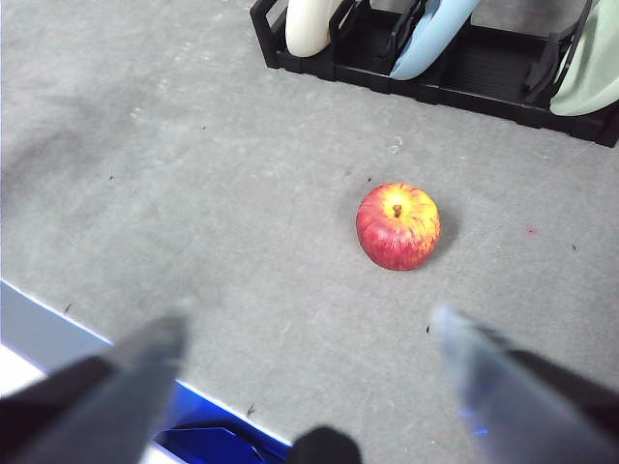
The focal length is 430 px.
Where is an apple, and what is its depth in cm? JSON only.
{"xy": [398, 221], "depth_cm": 35.7}
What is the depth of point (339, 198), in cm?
45.1
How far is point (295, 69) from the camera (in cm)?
54.5
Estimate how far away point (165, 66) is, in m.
0.596
